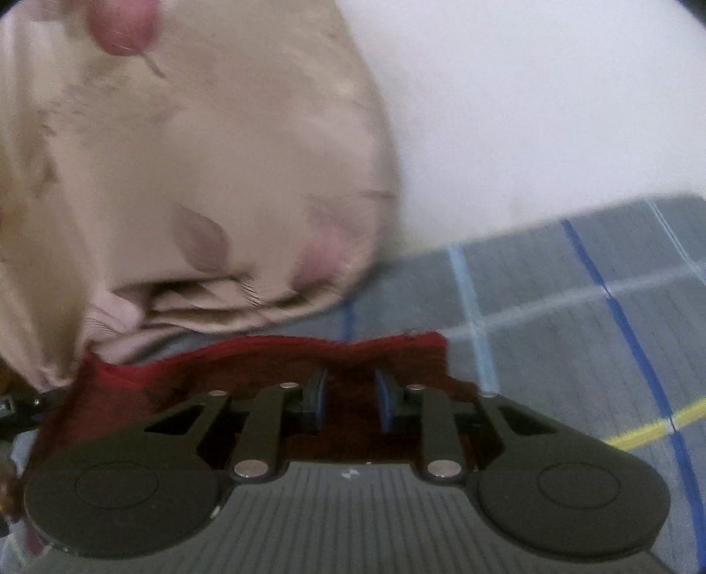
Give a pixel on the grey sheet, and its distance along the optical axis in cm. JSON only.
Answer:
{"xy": [573, 331], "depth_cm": 17.8}

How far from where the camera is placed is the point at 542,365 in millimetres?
174

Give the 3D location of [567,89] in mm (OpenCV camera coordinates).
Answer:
(162, -153, 165)

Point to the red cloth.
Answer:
(264,357)

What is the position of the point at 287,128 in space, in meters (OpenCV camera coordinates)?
(-0.050, -0.140, 0.246)

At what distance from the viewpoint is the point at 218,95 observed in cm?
23.8

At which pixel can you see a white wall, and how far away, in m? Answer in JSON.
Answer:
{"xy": [551, 110], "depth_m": 0.181}

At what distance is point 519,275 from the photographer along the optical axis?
229 mm

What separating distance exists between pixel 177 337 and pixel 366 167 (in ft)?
0.949

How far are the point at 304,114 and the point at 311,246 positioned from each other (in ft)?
0.401

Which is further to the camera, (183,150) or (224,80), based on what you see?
(183,150)

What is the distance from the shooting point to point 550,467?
1.95 inches

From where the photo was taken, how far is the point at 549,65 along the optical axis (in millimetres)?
159

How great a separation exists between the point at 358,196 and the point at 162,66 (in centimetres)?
23.4

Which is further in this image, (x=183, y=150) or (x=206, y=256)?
(x=206, y=256)

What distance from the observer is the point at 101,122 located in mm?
205

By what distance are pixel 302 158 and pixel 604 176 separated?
0.259 meters

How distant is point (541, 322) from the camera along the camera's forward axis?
195 millimetres

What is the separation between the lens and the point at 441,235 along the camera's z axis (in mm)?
288
